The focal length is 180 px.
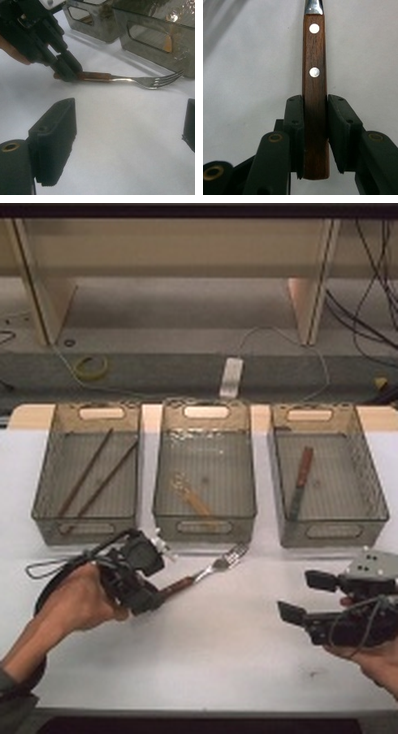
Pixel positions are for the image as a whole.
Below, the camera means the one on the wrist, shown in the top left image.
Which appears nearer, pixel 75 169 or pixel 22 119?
pixel 75 169

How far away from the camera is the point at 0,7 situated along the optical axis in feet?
0.67

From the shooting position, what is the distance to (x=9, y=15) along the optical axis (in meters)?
0.21

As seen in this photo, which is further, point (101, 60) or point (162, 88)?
point (101, 60)

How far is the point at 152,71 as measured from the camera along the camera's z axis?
26.4cm

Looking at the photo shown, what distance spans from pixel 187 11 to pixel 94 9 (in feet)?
0.63

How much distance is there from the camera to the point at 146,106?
0.736 feet

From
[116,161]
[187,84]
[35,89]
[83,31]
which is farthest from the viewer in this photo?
[83,31]

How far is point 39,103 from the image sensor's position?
11.38 inches

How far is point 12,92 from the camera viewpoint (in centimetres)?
33.0

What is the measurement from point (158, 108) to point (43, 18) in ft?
0.65

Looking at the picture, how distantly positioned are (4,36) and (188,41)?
0.708 ft

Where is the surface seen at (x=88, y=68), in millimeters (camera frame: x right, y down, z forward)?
(-16, -51, 314)

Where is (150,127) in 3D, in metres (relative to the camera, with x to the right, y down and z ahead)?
(0.063, 0.036, 0.203)

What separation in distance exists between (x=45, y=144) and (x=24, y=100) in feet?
0.85

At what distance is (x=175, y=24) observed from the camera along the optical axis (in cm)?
19.4

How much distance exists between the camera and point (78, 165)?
7.87 inches

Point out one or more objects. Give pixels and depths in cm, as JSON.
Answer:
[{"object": "fork", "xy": [133, 79], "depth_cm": 25.9}]
